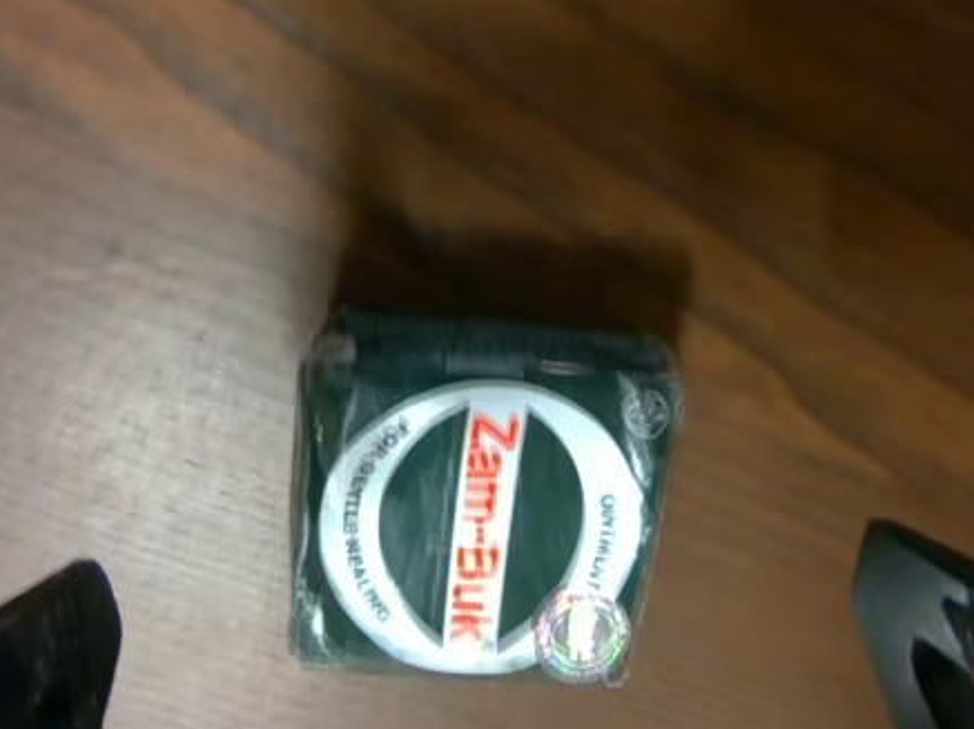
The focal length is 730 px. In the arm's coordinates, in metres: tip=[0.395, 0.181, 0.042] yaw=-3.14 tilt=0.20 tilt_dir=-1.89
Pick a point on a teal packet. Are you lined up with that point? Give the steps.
Teal packet: pixel (487, 429)
Where the gripper would land: (454, 517)
Error right in the picture ≈ 0.005 m
Error up in the picture ≈ 0.015 m
Picture right, in the arm's axes = (cos(yaw), sin(yaw)) = (cos(-3.14), sin(-3.14)) = (-1.000, -0.002)
Picture up, in the arm's axes = (-sin(yaw), cos(yaw)) = (0.002, -1.000)
Move = error right × picture right + error up × picture up = 0.005 × (-1.000, -0.002) + 0.015 × (0.002, -1.000) = (-0.005, -0.015) m
Goal = tip + move = (0.395, 0.181) + (-0.005, -0.015) = (0.390, 0.166) m
Distance to move = √((-0.005)² + (-0.015)²) = 0.016 m
Lined up (within 0.02 m)? 0.016 < 0.02, so yes
